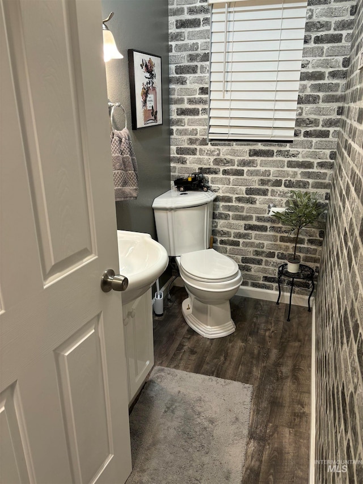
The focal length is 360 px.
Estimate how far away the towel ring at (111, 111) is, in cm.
195.8
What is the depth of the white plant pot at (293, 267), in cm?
271.9
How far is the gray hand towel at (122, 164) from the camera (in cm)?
193.8
